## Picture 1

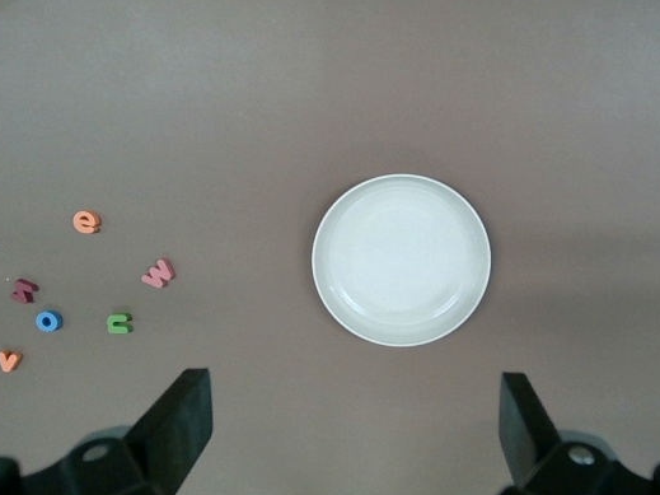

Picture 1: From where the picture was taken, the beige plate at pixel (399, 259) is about 567 mm away.
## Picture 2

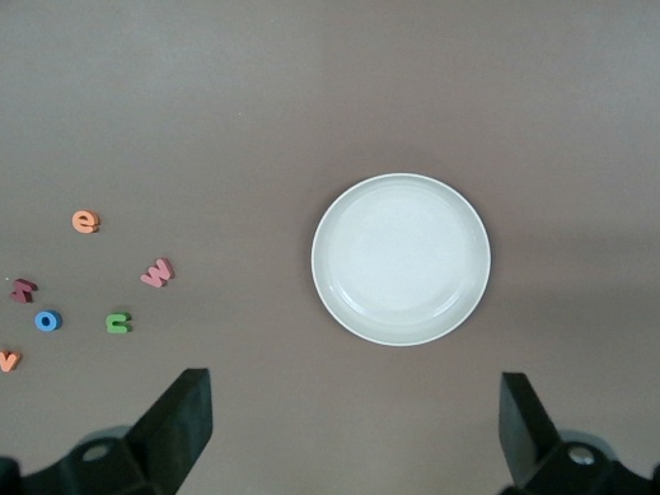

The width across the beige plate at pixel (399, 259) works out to 199 mm.
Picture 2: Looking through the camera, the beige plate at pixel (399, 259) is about 567 mm away.
